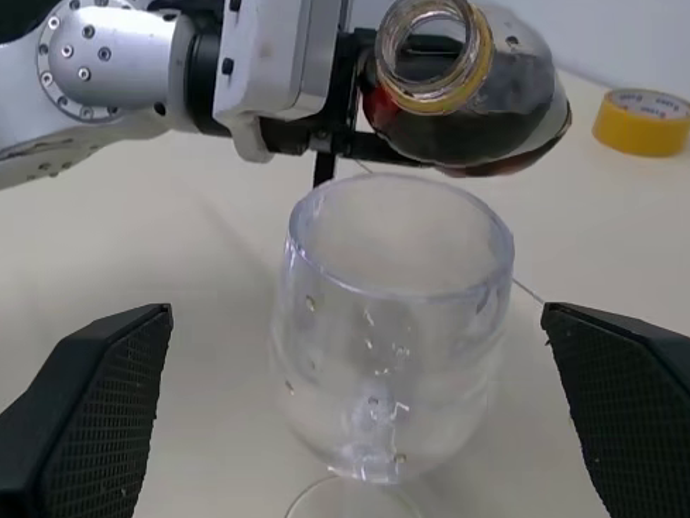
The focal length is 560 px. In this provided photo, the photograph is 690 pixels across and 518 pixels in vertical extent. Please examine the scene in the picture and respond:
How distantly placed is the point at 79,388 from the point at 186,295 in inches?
12.69

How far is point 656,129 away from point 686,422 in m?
0.56

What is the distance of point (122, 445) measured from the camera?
0.246 ft

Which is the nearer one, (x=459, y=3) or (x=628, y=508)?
(x=628, y=508)

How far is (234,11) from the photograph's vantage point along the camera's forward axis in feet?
0.64

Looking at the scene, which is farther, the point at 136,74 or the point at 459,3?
the point at 136,74

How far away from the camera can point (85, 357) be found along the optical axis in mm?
71

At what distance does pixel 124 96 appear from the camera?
0.23m

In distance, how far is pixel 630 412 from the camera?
81 mm

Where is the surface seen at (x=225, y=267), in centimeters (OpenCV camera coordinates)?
(-8.9, 0.6, 40.3)

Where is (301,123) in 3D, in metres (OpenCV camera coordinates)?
(-0.018, -0.057, 0.231)

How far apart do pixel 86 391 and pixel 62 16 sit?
0.695 feet

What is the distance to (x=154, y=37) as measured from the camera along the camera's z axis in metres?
0.22

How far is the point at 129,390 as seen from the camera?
7.9 cm

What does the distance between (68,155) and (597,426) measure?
9.90 inches

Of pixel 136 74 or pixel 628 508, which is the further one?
pixel 136 74

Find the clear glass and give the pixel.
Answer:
[392, 312]

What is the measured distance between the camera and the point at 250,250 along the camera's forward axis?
1.382 ft
